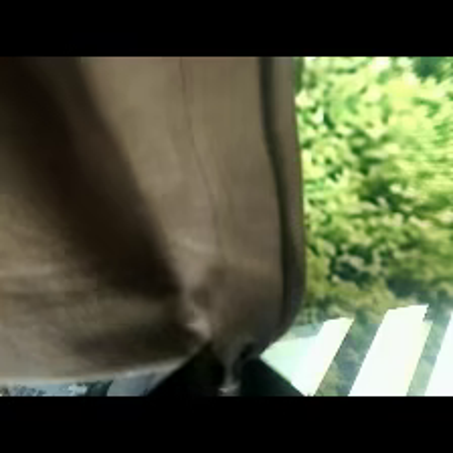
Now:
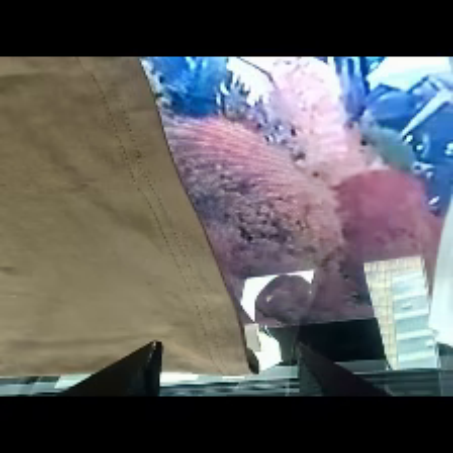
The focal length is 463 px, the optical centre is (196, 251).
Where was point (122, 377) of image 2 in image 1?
on the gripper
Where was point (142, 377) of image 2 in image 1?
on the gripper
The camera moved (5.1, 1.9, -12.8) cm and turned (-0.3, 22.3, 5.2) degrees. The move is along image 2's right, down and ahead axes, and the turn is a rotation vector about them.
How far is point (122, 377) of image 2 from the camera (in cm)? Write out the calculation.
Same point in image 1: it moves with the camera, so can't triangulate
Depth: about 12.8 cm
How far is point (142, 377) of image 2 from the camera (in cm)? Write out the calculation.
Same point in image 1: it moves with the camera, so can't triangulate
Depth: about 13.9 cm
